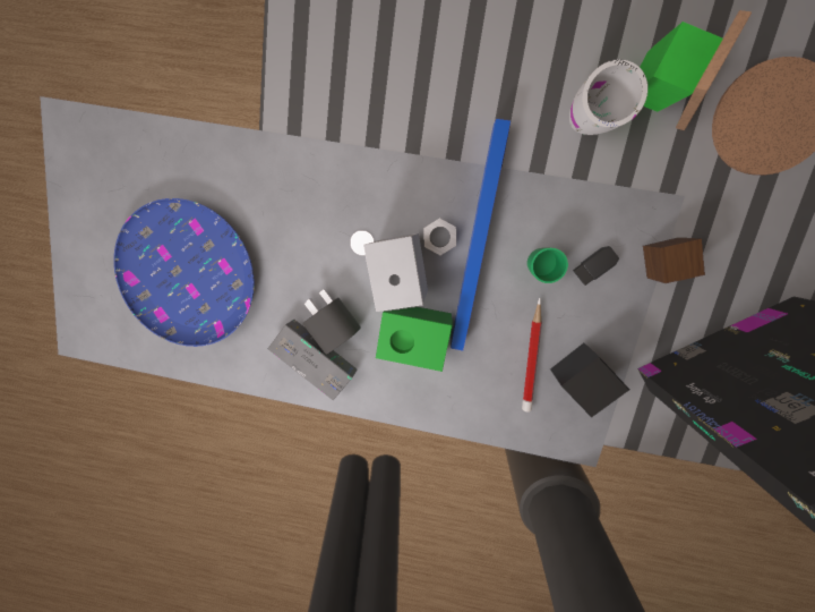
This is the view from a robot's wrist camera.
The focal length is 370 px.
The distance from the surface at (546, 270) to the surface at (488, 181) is 11cm.
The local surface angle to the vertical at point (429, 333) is 90°.
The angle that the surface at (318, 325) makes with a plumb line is 88°.
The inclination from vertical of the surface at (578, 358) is 0°.
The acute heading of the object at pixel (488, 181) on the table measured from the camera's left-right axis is 81°.
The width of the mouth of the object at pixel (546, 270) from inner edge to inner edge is 3cm.
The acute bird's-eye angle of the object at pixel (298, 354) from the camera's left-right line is 39°.
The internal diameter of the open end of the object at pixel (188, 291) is 16cm.
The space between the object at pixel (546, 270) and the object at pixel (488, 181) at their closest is 5cm.
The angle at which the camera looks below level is 76°.
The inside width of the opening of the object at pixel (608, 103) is 4cm.
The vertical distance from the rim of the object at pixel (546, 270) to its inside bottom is 3cm.
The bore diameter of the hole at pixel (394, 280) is 1cm.
